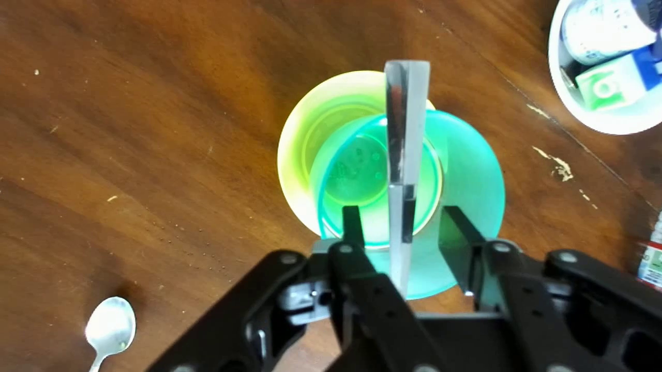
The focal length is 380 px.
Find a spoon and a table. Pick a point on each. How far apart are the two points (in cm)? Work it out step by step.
Spoon: at (109, 327), depth: about 29.2 cm
Table: at (180, 155), depth: about 28.7 cm
Difference in the image plane: about 14.3 cm
Depth difference = 29.2 - 28.7 = 0.5 cm
Distance = sqrt(difference in the image plane^2 + depth difference^2) = sqrt(14.3^2 + 0.5^2) = 14.3 cm
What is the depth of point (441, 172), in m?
0.23
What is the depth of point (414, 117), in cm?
13.6
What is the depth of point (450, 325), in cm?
9.3
